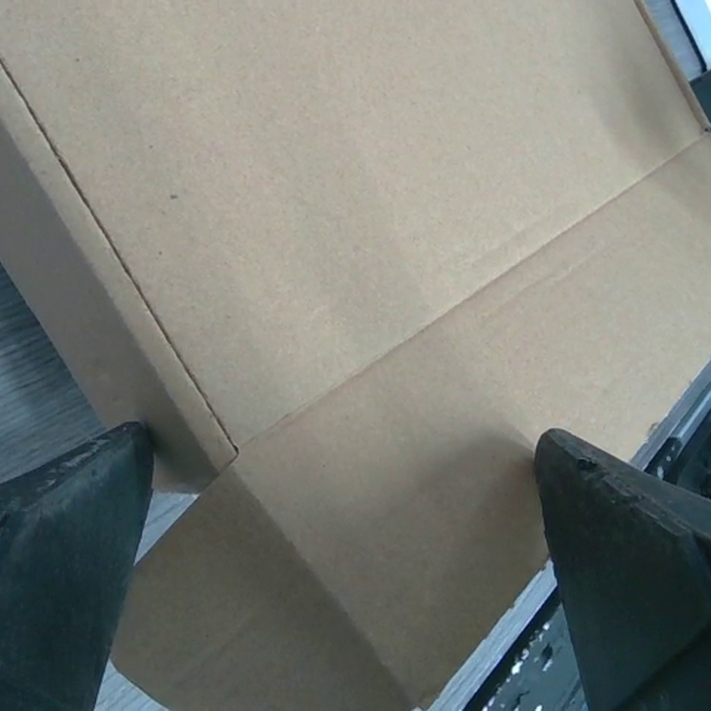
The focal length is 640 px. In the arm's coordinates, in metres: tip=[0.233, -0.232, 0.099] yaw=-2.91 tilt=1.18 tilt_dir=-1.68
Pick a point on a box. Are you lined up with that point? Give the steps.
Box: pixel (381, 228)
Going straight down, the gripper lands at: (341, 436)
Offset right in the image ≈ 0.005 m
Offset up in the image ≈ 0.050 m
Image right, in the arm's axes = (cos(yaw), sin(yaw)) = (cos(-2.91), sin(-2.91)) = (-0.973, -0.230)
Image up, in the arm's axes = (-sin(yaw), cos(yaw)) = (0.230, -0.973)
Move = offset right × image right + offset up × image up = 0.005 × (-0.973, -0.230) + 0.050 × (0.230, -0.973) = (0.007, -0.050) m
Goal = tip + move = (0.233, -0.232) + (0.007, -0.050) = (0.240, -0.282) m
Distance to move = √(0.007² + (-0.050)²) = 0.050 m
Lined up (within 0.02 m)? 0.050 ≥ 0.02, so no
